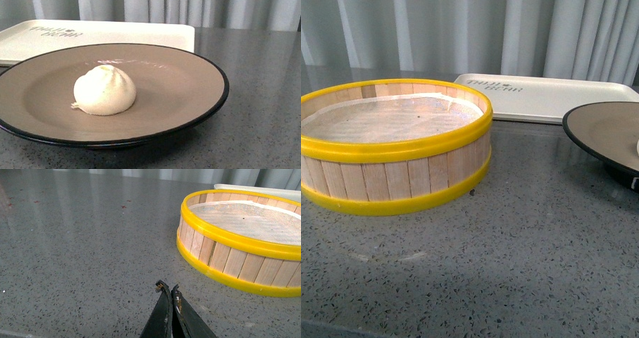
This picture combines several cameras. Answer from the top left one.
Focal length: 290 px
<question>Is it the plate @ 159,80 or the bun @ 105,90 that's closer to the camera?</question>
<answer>bun</answer>
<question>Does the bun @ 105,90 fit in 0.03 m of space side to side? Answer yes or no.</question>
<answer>No.</answer>
